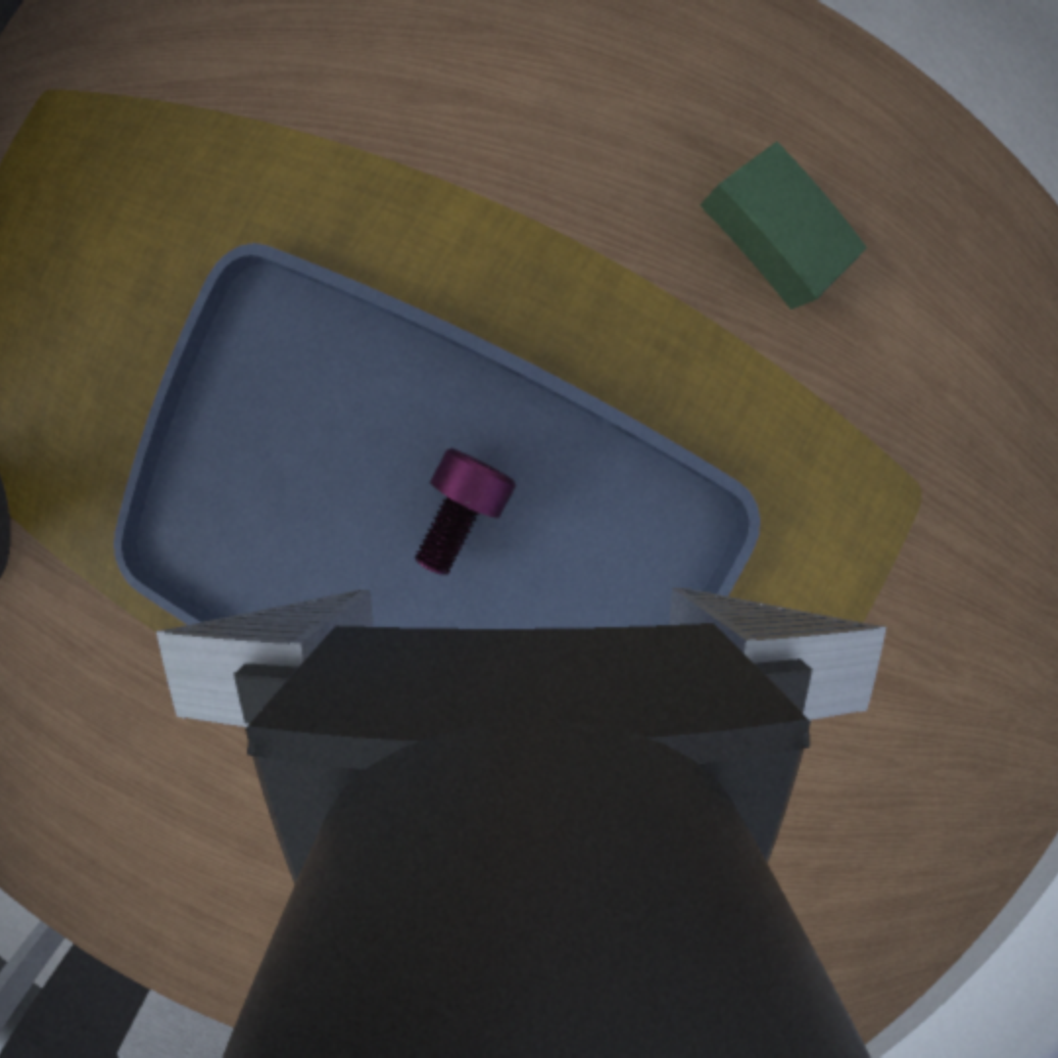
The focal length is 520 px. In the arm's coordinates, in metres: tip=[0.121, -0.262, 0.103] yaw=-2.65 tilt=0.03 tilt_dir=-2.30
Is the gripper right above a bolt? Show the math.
Bolt: pixel (457, 518)
Going straight down, the gripper lands at: (514, 546)
Error right in the image ≈ -0.021 m
Error up in the image ≈ 0.016 m
Image right, in the arm's axes = (cos(yaw), sin(yaw)) = (cos(-2.65), sin(-2.65)) = (-0.882, -0.472)
Image up, in the arm's axes = (-sin(yaw), cos(yaw)) = (0.472, -0.882)
Move = error right × image right + error up × image up = -0.021 × (-0.882, -0.472) + 0.016 × (0.472, -0.882) = (0.026, -0.004) m
New position = tip + move = (0.121, -0.262) + (0.026, -0.004) = (0.147, -0.266) m
Length of the move = √(0.026² + (-0.004)²) = 0.026 m
Lined up (within 0.02 m)? 0.026 ≥ 0.02, so no
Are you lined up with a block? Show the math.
Block: pixel (784, 226)
Going straight down, the gripper lands at: (514, 546)
Error right in the image ≈ 0.114 m
Error up in the image ≈ 0.143 m
Image right, in the arm's axes = (cos(yaw), sin(yaw)) = (cos(-2.65), sin(-2.65)) = (-0.882, -0.472)
Image up, in the arm's axes = (-sin(yaw), cos(yaw)) = (0.472, -0.882)
Move = error right × image right + error up × image up = 0.114 × (-0.882, -0.472) + 0.143 × (0.472, -0.882) = (-0.033, -0.180) m
New position = tip + move = (0.121, -0.262) + (-0.033, -0.180) = (0.088, -0.442) m
Length of the move = √((-0.033)² + (-0.180)²) = 0.183 m
Lined up (within 0.02 m)? 0.183 ≥ 0.02, so no
